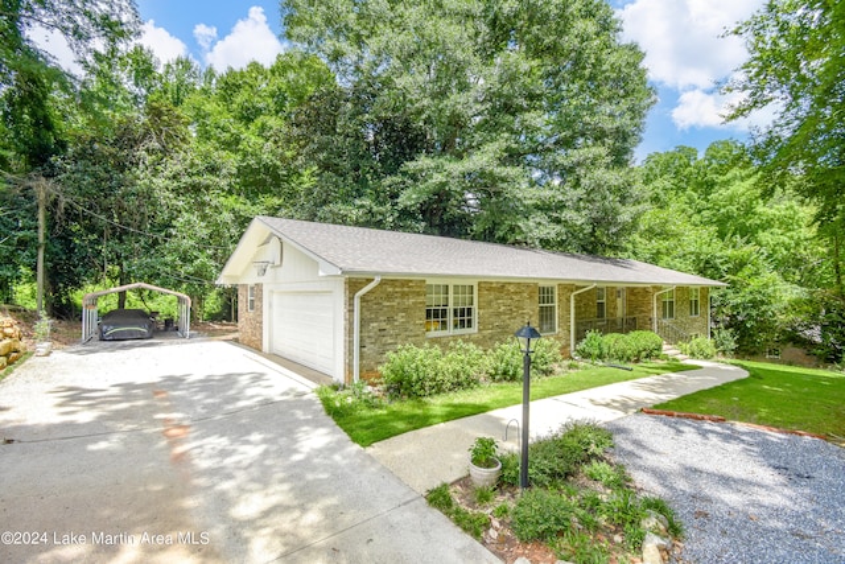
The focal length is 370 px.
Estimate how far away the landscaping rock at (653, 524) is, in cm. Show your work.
Endpoints: (641, 518), (669, 527)
Physical span ≈ 25.8 cm
Span in the image = √((669 - 641)² + (527 - 518)²) = 29 px
Depth = focal length · physical span / span in the image = 370 · 25.8 / 29 = 329.2 cm
